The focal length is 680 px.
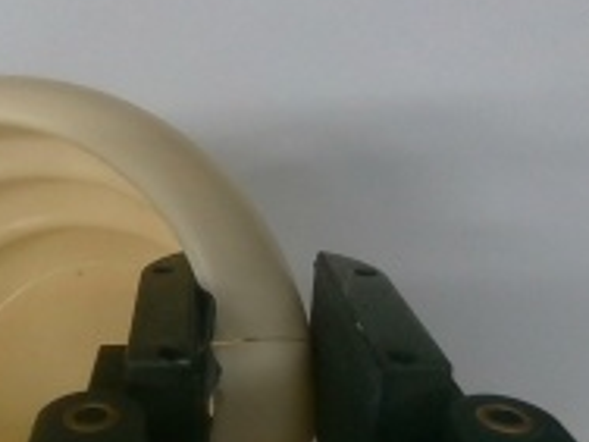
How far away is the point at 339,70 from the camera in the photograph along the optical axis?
0.755 ft

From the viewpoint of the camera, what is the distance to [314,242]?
0.209m

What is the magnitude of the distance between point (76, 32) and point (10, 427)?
0.468ft

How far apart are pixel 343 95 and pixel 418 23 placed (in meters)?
0.035

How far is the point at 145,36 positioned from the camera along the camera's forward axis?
0.238 metres

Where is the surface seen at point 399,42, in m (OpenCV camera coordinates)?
(0.033, -0.057, 0.233)

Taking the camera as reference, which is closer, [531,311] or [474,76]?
[531,311]

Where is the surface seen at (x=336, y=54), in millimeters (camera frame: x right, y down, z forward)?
(13, -54, 232)

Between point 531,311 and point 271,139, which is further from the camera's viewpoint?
point 271,139

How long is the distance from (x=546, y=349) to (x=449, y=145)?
6.6cm

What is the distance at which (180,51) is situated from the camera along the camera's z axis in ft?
0.771

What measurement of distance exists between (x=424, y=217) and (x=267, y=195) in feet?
0.155

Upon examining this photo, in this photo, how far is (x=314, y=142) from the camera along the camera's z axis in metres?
0.221

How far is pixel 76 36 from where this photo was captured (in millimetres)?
239

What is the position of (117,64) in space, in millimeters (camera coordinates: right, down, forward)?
(-62, -54, 234)

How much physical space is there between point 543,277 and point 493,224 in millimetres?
20

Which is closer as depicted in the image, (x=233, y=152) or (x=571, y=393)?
(x=571, y=393)

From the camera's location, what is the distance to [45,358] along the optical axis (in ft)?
0.545

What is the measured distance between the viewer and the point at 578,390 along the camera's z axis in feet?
0.630

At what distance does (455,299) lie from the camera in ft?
0.662
